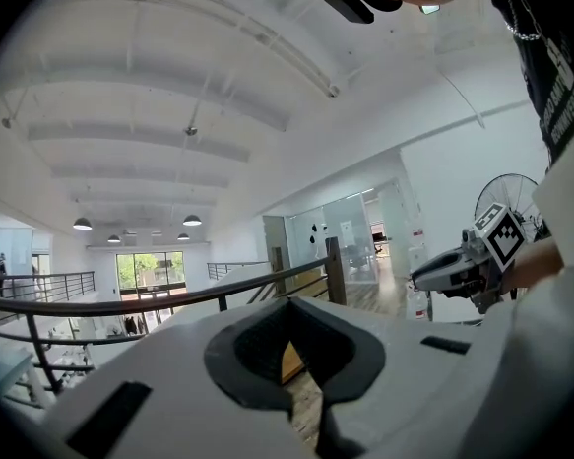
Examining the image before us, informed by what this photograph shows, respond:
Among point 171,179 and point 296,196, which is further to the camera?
point 171,179

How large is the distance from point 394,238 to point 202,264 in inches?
296.43

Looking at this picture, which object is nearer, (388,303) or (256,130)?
(388,303)

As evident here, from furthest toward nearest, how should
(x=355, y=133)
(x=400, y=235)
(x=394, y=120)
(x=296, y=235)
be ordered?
(x=296, y=235) → (x=400, y=235) → (x=355, y=133) → (x=394, y=120)

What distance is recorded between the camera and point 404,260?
3264 mm

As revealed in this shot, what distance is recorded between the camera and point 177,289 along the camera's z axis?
5876mm

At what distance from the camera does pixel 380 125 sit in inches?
60.75

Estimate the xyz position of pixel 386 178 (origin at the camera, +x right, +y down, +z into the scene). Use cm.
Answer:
(259.2, -131.1, 334.8)

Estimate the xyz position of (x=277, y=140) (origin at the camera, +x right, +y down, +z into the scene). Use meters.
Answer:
(-0.220, -2.003, 3.032)

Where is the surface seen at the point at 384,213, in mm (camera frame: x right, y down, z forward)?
(2815, -459, 3850)

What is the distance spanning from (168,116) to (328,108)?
3017mm

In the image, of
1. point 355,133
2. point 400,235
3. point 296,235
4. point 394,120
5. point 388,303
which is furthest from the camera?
point 296,235

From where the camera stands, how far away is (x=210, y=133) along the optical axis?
279.3cm

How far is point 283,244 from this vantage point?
511.5 centimetres

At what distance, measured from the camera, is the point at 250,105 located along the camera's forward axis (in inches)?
87.66

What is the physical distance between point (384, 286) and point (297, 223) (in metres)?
3.449

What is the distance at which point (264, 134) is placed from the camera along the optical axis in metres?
3.132

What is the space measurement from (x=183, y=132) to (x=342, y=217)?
4633mm

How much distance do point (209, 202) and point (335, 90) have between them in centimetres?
585.1

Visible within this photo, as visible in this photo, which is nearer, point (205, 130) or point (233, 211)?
point (205, 130)

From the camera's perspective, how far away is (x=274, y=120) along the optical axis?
2618 mm

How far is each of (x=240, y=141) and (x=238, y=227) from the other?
2.583 meters

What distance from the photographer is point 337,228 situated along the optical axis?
14.318ft
